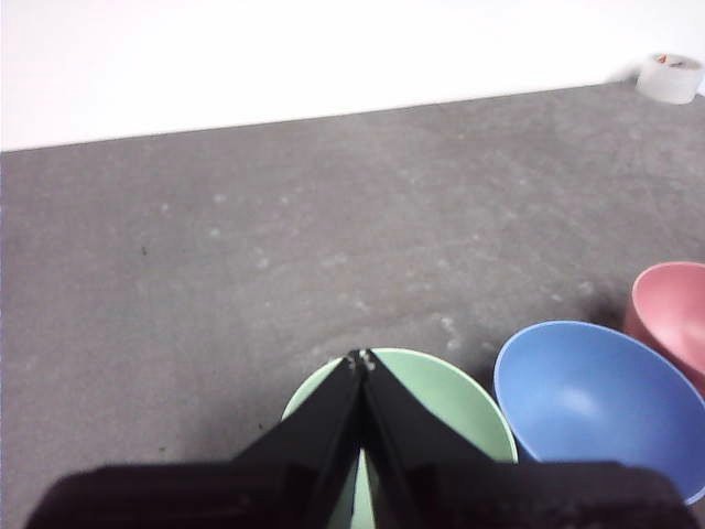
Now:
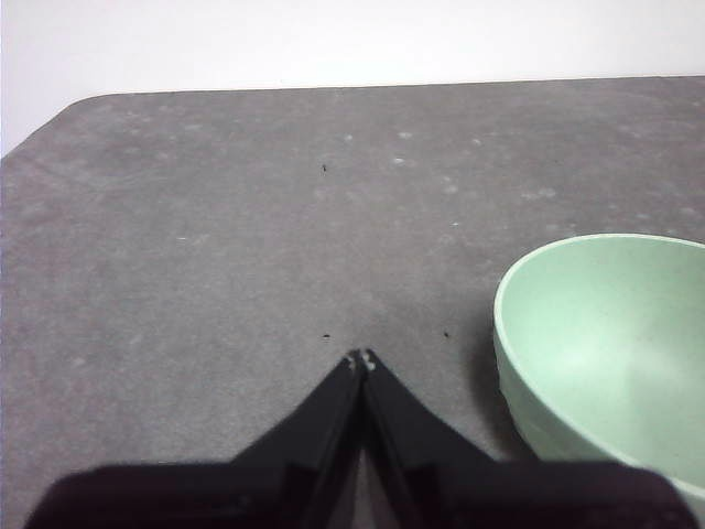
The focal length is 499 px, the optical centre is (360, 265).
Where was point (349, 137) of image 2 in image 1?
[165, 206]
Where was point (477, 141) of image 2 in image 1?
[285, 200]
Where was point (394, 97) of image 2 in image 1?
[207, 146]
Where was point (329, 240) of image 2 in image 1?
[157, 343]
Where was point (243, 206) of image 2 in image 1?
[68, 314]
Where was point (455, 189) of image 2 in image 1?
[266, 262]
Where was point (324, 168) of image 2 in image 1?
[144, 251]
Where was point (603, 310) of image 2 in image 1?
hidden
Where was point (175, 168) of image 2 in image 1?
out of view
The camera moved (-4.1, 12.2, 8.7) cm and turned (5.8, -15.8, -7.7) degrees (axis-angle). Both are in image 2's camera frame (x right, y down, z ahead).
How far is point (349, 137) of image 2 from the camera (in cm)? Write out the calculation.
Match in image 1: (165, 206)
Lens distortion: small
With the camera's turn undone = (165, 206) rotated by (-5.8, 15.8, 7.7) degrees = (318, 244)
Disparity in y = 244 − 137 = 107 px
Pixels from centre = 244 − 265 = -21 px
Depth = (focal length × move down − pixels from centre × move ahead) / disparity = (499 × 12.2 − (-21) × 8.7) / 107 = (6087.8 − (-182.7)) / 107 = 6270.5 / 107 = 58.6 cm
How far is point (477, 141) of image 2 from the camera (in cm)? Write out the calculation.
Match in image 1: (285, 200)
Lens distortion: small
With the camera's turn undone = (285, 200) rotated by (-5.8, 15.8, 7.7) degrees = (429, 251)
Disparity in y = 251 − 141 = 110 px
Pixels from centre = 251 − 265 = -14 px
Depth = (focal length × move down − pixels from centre × move ahead) / disparity = (499 × 12.2 − (-14) × 8.7) / 110 = (6087.8 − (-121.8)) / 110 = 6209.6 / 110 = 56.5 cm
